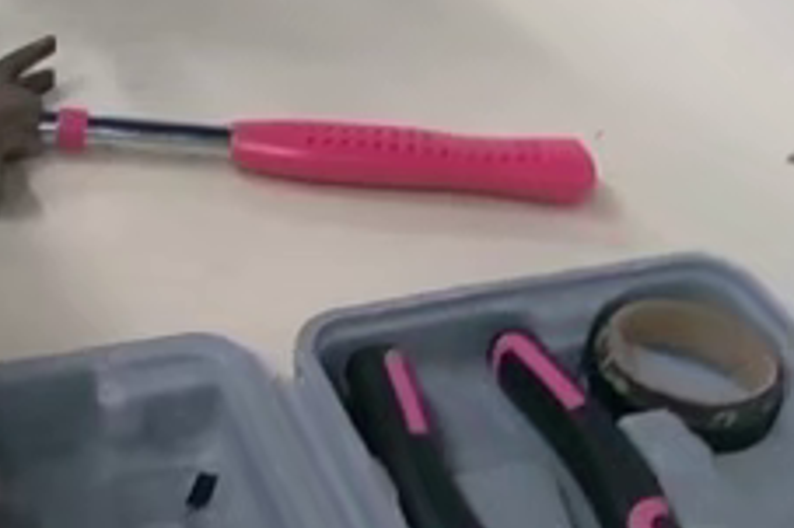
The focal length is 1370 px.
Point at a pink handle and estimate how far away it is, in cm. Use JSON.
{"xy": [309, 152], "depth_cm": 37.1}
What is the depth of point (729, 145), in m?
0.423
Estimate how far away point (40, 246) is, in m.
0.350
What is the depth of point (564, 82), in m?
0.442
